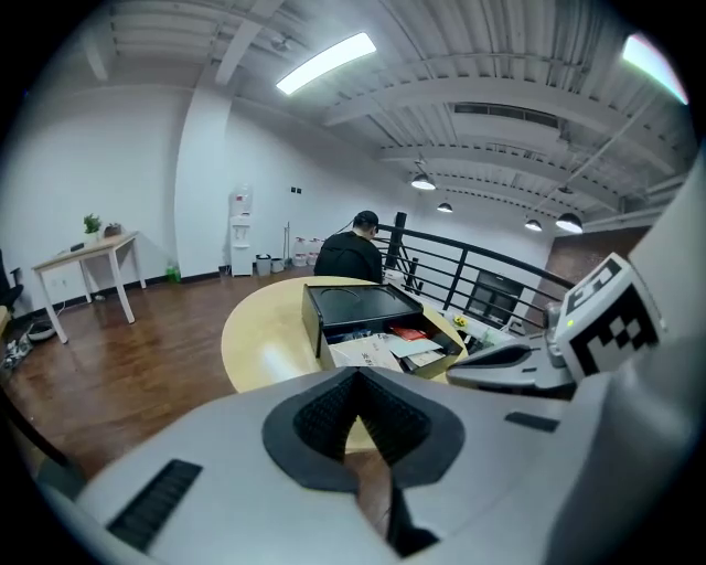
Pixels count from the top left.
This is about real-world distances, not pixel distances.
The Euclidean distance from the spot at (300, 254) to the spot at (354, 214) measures 5.5ft.
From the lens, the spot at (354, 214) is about 12.3ft away.
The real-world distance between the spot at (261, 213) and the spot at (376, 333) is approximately 9.2ft.
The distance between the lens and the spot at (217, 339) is 3.5ft.
